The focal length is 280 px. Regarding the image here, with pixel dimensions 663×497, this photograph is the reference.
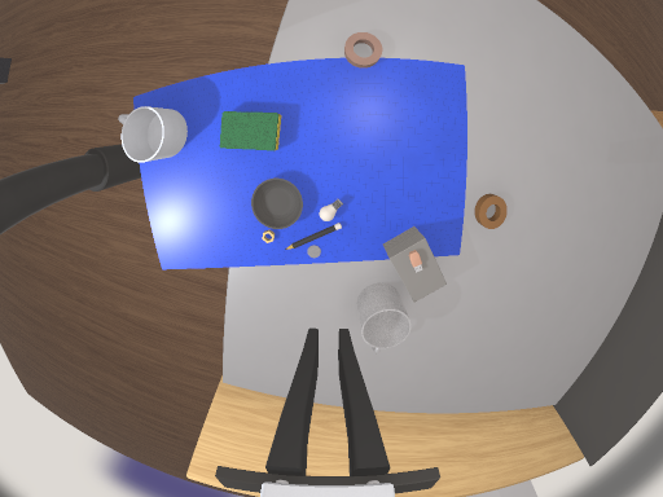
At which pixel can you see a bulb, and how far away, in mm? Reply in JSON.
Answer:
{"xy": [329, 210], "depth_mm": 446}

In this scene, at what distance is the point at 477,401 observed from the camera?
26.78 inches

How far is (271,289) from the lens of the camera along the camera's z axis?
52.5 cm

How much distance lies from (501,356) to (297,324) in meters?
0.534

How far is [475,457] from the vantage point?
1.827ft

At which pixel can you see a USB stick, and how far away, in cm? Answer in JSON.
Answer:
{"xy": [416, 260], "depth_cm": 42.2}

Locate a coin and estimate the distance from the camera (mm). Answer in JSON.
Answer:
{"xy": [314, 251], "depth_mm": 494}

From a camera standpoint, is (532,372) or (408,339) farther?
(532,372)

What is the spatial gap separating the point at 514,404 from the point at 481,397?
19.3 cm

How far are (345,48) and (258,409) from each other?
768 mm

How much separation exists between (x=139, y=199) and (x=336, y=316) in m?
1.390

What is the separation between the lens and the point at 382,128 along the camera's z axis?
1.372 ft

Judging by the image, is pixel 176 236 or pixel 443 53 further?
pixel 176 236

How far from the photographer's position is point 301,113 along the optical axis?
1.341 ft

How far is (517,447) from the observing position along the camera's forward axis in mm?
585

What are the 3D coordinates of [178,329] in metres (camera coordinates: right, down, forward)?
(-1.019, 0.538, 1.639)

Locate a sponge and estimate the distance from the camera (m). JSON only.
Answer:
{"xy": [250, 130], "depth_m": 0.389}

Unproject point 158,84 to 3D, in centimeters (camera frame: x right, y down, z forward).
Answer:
(-88.6, -83.9, 109.1)

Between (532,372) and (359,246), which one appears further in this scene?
(532,372)

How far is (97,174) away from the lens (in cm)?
39.1

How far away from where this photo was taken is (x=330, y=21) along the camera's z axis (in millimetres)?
350

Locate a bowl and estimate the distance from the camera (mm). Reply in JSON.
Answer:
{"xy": [276, 203], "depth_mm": 459}
